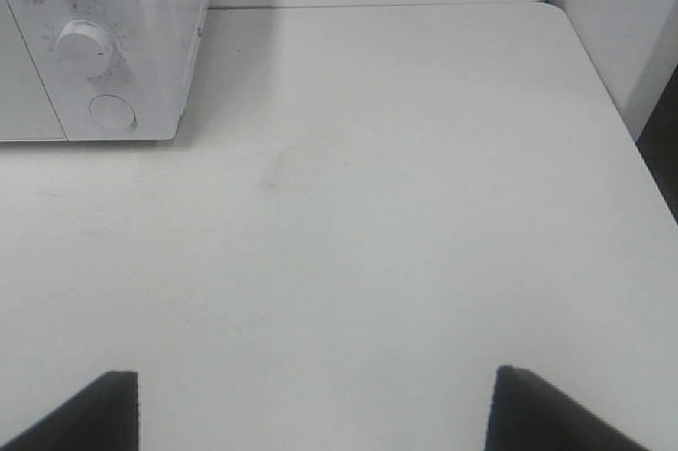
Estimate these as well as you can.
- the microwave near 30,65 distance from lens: 459 millimeters
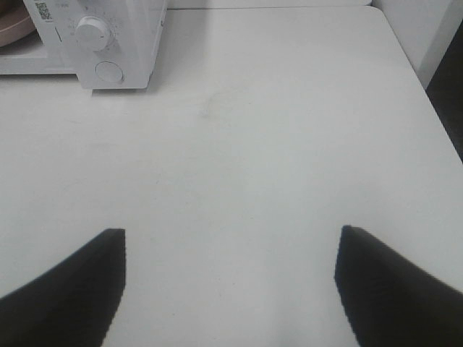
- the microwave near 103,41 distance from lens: 438 millimeters
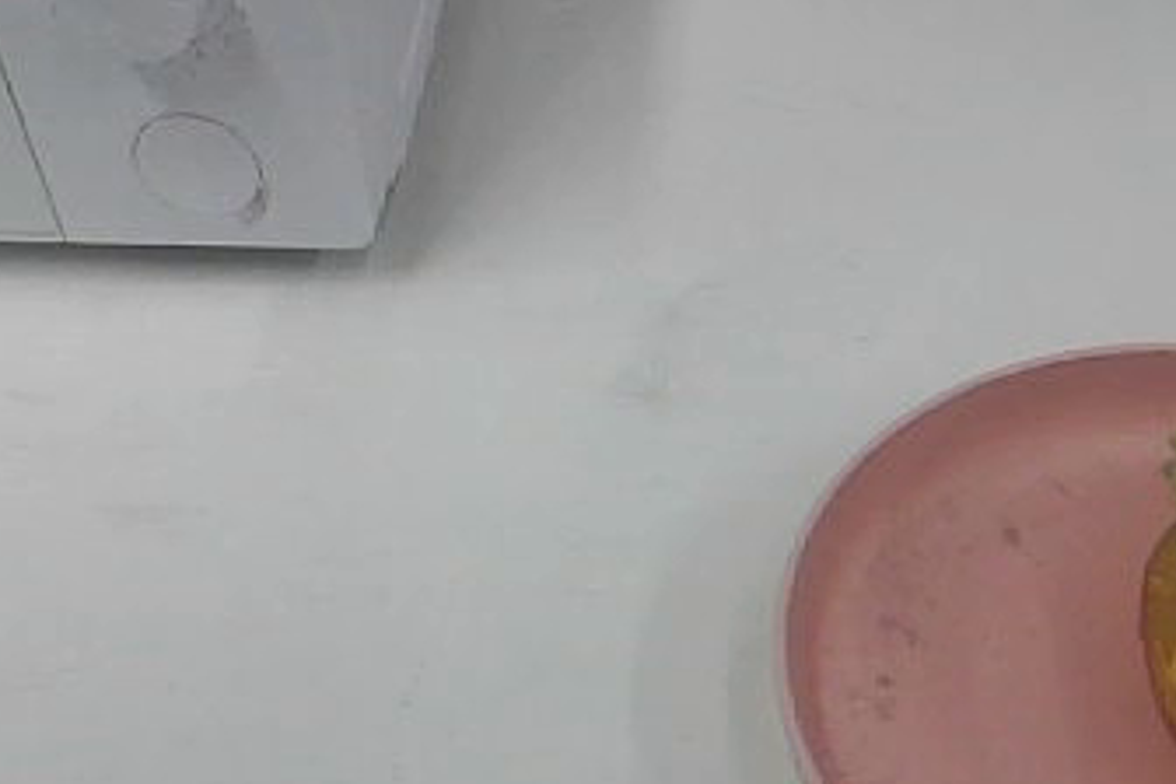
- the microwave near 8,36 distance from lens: 469 millimeters
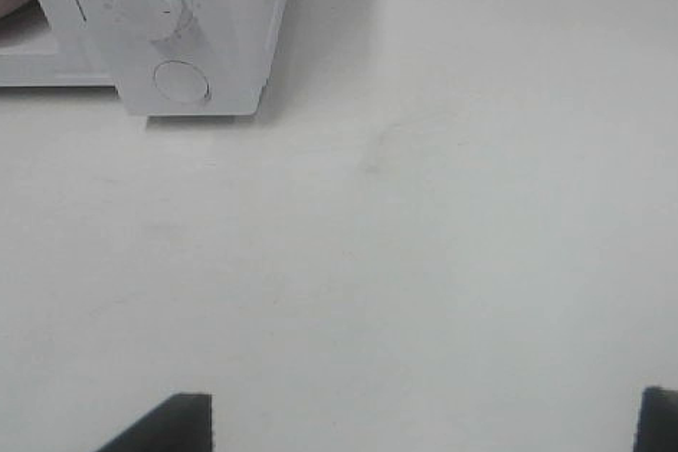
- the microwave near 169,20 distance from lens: 438 millimeters
